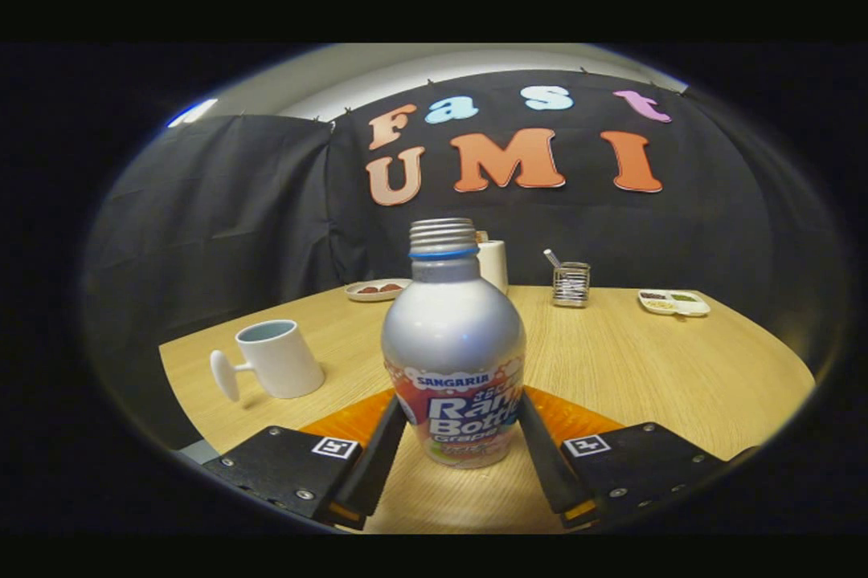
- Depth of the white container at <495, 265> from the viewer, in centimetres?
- 54.7 centimetres
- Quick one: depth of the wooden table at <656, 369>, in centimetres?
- 23.0 centimetres
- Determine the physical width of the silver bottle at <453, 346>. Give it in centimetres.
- 6.0 centimetres
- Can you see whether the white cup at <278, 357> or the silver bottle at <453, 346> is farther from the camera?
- the white cup
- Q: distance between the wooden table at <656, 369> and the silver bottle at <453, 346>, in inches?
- 11.1 inches
